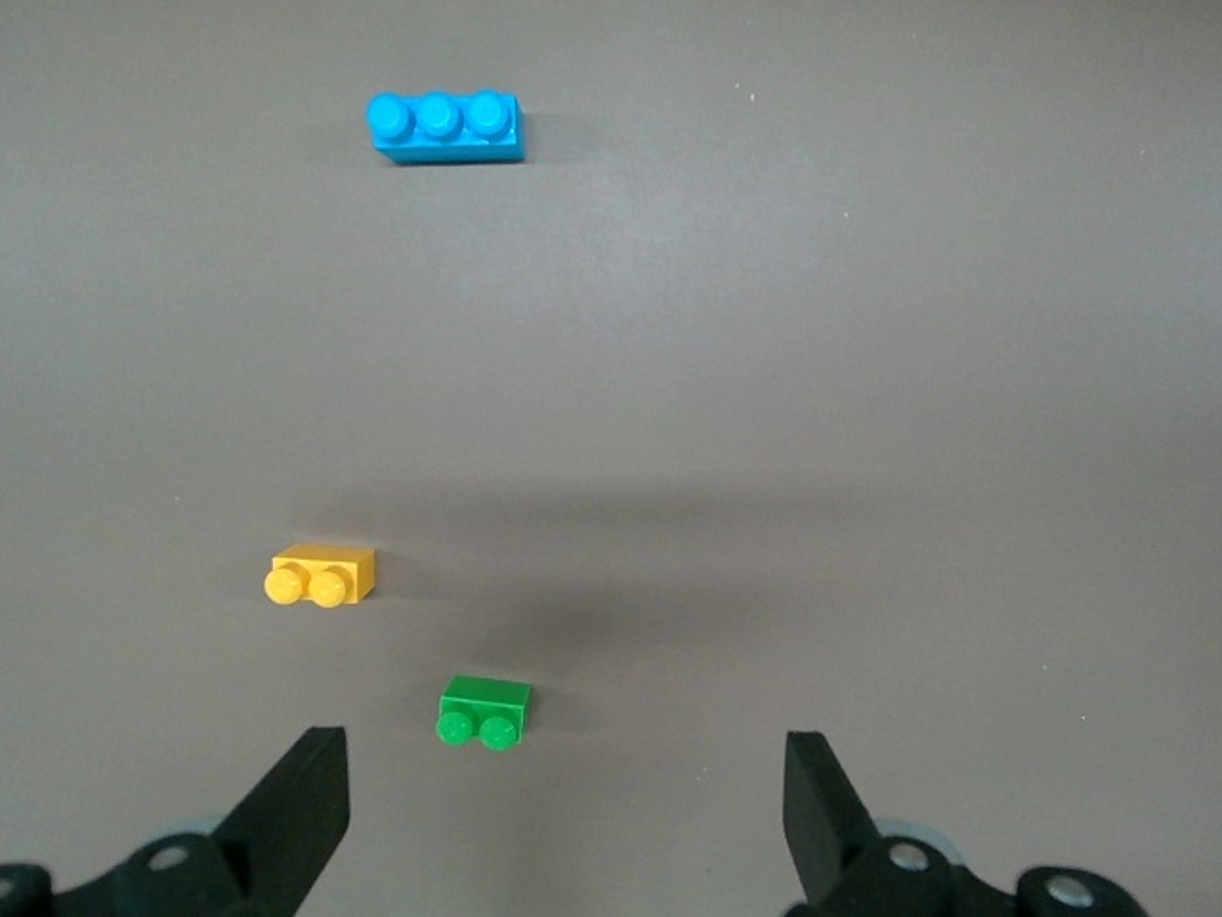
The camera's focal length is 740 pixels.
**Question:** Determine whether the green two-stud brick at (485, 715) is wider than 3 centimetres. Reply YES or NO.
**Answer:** YES

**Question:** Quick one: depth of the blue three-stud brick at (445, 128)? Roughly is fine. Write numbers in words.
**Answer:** Forty-seven centimetres

